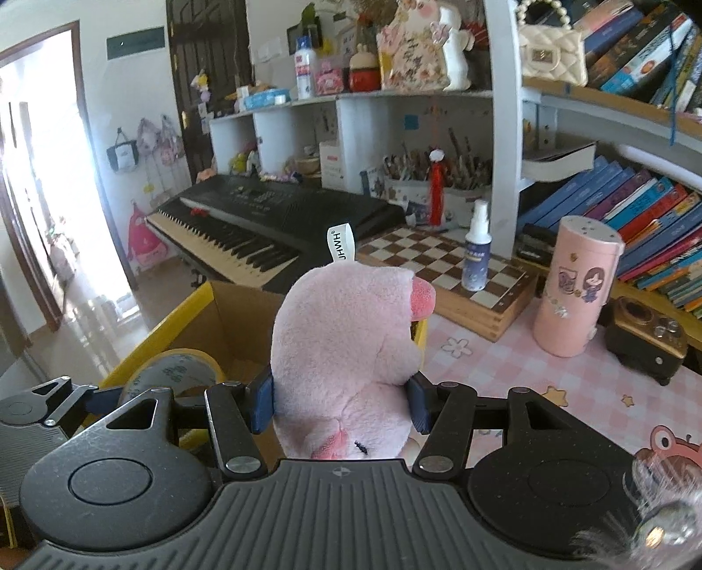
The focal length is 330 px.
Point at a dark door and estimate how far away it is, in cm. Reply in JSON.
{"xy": [206, 79], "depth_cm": 147.6}
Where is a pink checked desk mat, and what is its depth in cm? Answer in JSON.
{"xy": [549, 373], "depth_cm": 32.4}
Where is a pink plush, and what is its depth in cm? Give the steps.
Position in the image: (347, 347)
Edges: (270, 350), (416, 373)
Size in pixels = √((416 - 270)² + (373 - 350)²) = 148 px
True size ≈ 5.5 cm
Depth = focal length × true size / size in pixels = 330 × 5.5 / 148 = 12.3 cm
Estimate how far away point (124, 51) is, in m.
1.457
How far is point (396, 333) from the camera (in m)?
0.118
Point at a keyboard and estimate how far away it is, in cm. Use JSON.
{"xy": [263, 224], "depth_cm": 70.3}
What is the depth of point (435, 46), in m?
0.372
